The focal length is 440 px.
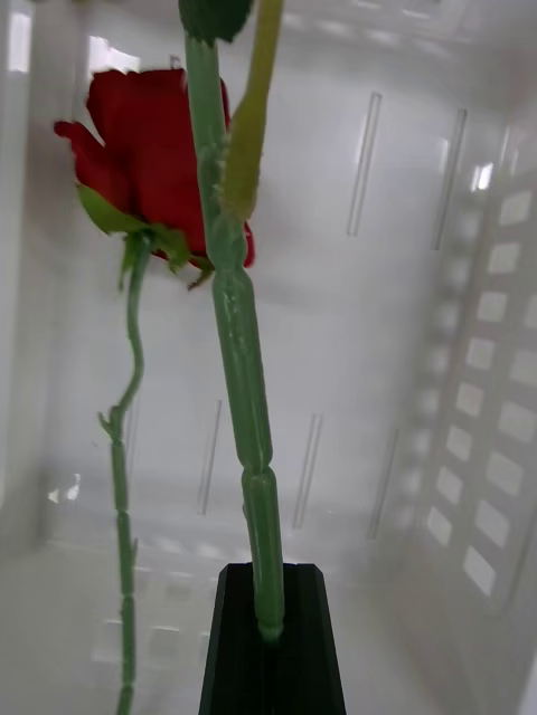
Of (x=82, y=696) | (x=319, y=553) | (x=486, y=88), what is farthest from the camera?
(x=319, y=553)

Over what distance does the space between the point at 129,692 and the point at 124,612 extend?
0.043 metres

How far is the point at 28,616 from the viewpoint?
223mm

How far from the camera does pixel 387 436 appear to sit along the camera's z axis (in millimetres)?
262

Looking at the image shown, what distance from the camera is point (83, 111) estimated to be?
0.756 feet

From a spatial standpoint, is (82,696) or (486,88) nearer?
(82,696)

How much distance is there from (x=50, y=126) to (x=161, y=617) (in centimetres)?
26.4

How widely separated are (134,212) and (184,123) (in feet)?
0.132

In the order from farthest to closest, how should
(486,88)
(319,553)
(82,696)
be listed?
(319,553)
(486,88)
(82,696)

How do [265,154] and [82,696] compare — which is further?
[265,154]

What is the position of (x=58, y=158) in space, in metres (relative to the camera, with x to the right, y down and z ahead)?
(-0.105, -0.104, 0.225)

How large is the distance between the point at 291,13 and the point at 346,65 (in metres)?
0.037

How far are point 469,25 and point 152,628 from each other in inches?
13.61

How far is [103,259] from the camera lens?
0.250 metres

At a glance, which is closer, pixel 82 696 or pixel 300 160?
pixel 82 696

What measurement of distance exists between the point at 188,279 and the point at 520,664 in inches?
9.52

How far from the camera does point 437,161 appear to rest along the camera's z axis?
240 mm

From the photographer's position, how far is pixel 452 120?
9.35 inches

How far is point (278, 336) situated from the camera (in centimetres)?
25.3

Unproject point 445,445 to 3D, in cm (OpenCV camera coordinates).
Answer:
(10.7, 5.1, 25.8)

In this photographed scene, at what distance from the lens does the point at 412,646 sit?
0.238m

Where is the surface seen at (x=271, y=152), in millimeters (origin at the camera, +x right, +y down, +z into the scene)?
(5, -112, 236)

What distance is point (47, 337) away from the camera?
248 millimetres
